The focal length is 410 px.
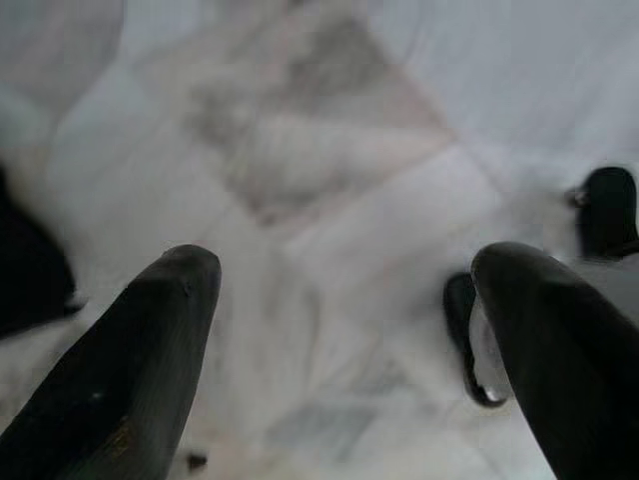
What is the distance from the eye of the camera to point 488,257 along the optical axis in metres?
0.10

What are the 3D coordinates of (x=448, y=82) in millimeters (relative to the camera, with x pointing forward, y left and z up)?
(586, -185, 225)

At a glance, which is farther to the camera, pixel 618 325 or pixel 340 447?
pixel 340 447

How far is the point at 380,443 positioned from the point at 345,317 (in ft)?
0.73

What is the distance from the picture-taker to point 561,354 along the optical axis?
0.218 ft

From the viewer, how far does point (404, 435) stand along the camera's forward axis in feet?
2.19

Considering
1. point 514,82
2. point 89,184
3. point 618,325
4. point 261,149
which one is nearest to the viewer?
point 618,325

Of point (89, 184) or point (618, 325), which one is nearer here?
point (618, 325)

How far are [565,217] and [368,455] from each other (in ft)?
1.61

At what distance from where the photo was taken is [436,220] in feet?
2.01

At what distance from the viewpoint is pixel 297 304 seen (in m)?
0.68

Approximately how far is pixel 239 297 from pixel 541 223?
48.7 cm

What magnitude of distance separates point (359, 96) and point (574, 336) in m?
0.60

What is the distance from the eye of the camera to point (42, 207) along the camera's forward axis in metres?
0.87

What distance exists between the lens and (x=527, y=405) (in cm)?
7.9

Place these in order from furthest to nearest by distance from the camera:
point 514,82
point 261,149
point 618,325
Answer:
point 261,149
point 514,82
point 618,325

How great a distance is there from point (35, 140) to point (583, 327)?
1.06 meters

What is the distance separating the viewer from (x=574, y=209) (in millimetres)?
572

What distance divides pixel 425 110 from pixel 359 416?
0.50m

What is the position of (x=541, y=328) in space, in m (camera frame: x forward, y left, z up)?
(0.072, -0.039, -0.016)

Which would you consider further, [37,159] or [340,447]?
[37,159]

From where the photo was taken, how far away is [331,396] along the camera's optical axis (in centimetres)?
68.3

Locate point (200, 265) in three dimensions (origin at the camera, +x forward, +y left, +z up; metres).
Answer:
(0.090, 0.027, -0.006)
